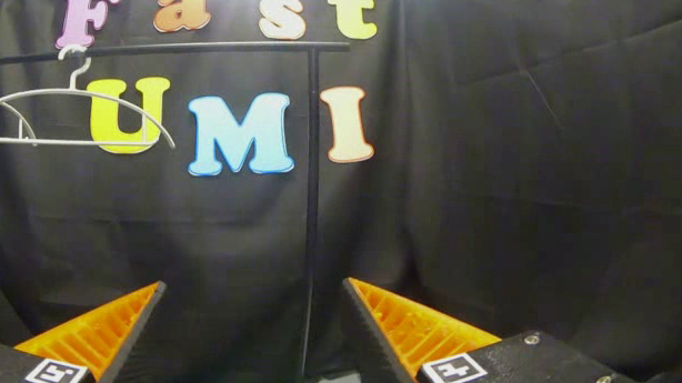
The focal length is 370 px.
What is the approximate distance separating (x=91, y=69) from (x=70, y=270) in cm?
84.8

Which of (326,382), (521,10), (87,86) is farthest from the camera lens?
(326,382)

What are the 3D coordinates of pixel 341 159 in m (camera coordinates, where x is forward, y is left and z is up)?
(1.232, -0.003, 0.125)

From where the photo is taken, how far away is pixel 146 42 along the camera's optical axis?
101.8cm

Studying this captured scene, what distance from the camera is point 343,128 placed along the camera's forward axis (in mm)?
1229

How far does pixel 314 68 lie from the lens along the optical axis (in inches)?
21.23

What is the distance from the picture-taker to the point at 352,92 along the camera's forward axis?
1235 millimetres

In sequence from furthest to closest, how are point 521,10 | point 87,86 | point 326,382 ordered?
point 326,382 → point 87,86 → point 521,10

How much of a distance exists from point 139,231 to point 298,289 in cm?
58.9

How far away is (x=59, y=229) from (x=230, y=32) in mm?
1033

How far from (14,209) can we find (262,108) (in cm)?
102.3

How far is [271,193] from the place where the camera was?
116.8 centimetres

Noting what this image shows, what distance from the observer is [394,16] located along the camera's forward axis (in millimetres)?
1299

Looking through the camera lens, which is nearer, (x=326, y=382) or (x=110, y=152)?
(x=110, y=152)

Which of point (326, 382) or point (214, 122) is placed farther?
point (326, 382)

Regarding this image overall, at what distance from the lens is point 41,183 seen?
91.6 centimetres

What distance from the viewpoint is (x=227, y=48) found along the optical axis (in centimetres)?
48.6

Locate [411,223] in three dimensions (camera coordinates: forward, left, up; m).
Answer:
(1.293, -0.261, -0.139)

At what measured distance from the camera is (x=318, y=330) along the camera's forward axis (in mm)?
1288

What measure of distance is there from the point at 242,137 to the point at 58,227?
2.516 ft

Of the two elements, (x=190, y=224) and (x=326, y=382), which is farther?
(x=326, y=382)

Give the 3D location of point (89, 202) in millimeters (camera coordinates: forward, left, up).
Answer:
(986, 832, -81)

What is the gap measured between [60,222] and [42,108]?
48.0 centimetres
